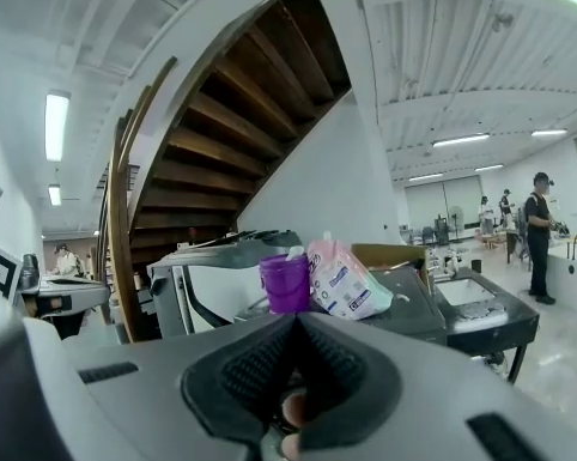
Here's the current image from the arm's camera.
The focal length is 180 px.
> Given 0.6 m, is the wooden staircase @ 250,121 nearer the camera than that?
No.
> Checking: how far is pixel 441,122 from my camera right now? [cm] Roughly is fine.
223 cm.
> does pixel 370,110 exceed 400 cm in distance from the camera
No.
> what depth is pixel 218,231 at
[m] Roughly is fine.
2.29 m.
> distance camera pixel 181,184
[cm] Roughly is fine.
146 cm.
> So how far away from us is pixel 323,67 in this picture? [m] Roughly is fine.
1.29 m.
